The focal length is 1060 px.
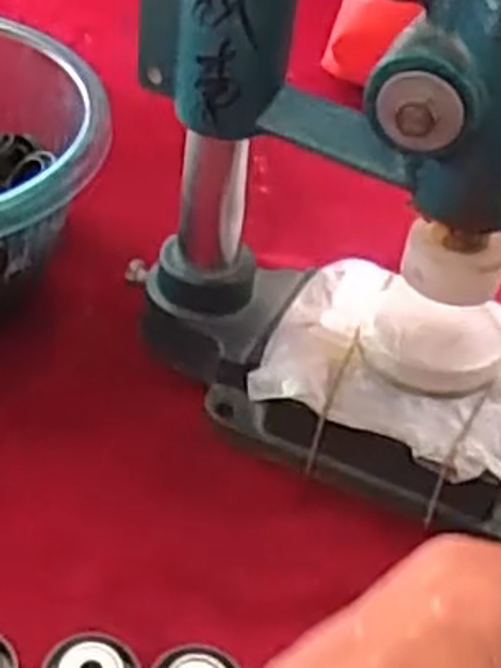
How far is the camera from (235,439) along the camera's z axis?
1.513 ft

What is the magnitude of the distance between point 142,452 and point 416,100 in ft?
0.607

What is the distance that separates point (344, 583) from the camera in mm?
405

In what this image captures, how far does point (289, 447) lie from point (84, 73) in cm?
21.4

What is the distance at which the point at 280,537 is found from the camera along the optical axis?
1.388 ft

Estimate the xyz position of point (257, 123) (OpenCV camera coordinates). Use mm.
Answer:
(2, -83, 417)

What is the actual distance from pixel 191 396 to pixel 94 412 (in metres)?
0.047

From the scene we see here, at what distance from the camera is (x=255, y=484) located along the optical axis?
44.6cm

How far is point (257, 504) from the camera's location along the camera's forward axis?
43.5 centimetres

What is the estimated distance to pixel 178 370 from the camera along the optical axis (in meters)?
0.489

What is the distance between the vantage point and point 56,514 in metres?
0.411

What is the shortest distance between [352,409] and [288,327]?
0.053m

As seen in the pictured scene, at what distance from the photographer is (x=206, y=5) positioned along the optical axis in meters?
0.387

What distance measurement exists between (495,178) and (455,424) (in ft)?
0.353

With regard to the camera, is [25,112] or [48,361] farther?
[25,112]

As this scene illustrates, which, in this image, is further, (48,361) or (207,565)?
(48,361)

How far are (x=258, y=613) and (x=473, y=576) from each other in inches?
6.65

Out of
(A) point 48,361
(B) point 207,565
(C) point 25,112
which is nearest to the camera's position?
(B) point 207,565

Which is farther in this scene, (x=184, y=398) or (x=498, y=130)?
(x=184, y=398)

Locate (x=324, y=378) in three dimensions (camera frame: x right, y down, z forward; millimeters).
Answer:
(30, 18, 438)

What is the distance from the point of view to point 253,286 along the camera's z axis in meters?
0.498

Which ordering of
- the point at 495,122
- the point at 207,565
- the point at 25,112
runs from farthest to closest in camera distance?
the point at 25,112, the point at 207,565, the point at 495,122

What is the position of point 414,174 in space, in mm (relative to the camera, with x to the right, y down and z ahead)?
(62, -61, 406)
